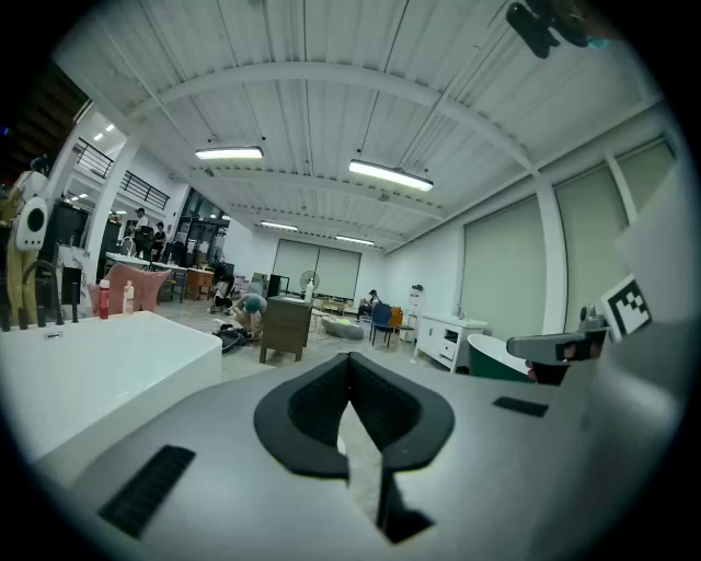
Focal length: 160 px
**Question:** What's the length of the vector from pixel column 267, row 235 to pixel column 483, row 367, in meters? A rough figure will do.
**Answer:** That's roughly 6.39 m.

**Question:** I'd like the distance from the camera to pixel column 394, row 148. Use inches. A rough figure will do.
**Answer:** Somewhere near 73 in.

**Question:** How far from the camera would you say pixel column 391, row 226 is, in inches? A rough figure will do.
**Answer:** Roughly 179 in.

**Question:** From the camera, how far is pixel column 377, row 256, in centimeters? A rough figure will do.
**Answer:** It's roughly 592 cm from the lens.

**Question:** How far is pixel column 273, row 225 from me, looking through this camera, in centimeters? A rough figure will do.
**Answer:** The depth is 484 cm.

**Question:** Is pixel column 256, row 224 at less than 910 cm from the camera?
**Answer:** yes

